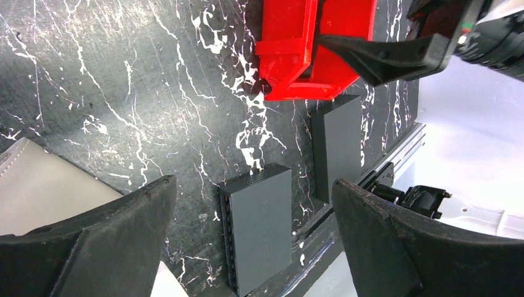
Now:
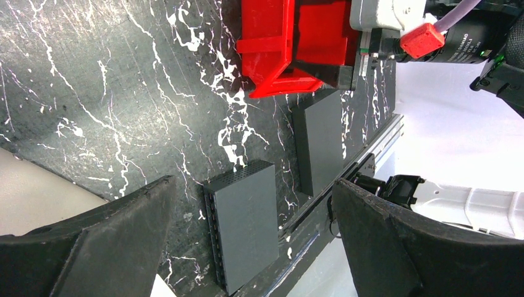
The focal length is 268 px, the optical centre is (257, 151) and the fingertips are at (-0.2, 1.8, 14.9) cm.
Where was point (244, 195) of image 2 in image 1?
[259, 199]
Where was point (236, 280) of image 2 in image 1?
[248, 284]
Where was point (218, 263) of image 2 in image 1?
[230, 266]
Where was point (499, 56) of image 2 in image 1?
out of view
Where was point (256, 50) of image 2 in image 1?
[274, 52]
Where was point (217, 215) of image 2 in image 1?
[231, 217]
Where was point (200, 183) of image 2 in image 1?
[216, 184]
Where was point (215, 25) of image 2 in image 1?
[238, 29]
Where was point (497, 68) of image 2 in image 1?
out of view
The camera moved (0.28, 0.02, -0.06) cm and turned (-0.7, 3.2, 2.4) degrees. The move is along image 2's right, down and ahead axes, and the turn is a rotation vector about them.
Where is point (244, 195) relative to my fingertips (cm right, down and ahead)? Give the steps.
Same point in image 1: (259, 199)
Lens distortion: small
Without the rotation = (259, 199) rotated by (0.7, -3.2, -2.4) degrees = (246, 196)
Shift in x = 246 - 244 = 2 px, too small to triangulate
Estimated depth: about 33.4 cm
Right of the camera = (x - centre x) * depth / focal length = (244 - 257) * 33.4 / 268 = -1.6 cm
Down from the camera = (y - centre y) * depth / focal length = (195 - 151) * 33.4 / 268 = 5.5 cm
From the fingertips = (right, down, depth) - fingertips = (-1.6, 5.5, 33.4) - (-0.2, 1.8, 14.9) = (-1.4, 3.7, 18.5) cm
Between the fingers? no
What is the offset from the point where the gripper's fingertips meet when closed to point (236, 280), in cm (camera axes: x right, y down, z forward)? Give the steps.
Same point in image 1: (248, 284)
Lens distortion: small
Without the rotation = (248, 284) rotated by (0.7, -3.2, -2.4) degrees = (239, 281)
Shift in x = 239 - 236 = 3 px, too small to triangulate
Estimated depth: about 35.7 cm
Right of the camera: about -2.7 cm
Down from the camera: about 17.4 cm
From the fingertips = (right, down, depth) - fingertips = (-2.7, 17.4, 35.7) - (-0.2, 1.8, 14.9) = (-2.5, 15.6, 20.8) cm
Between the fingers? no
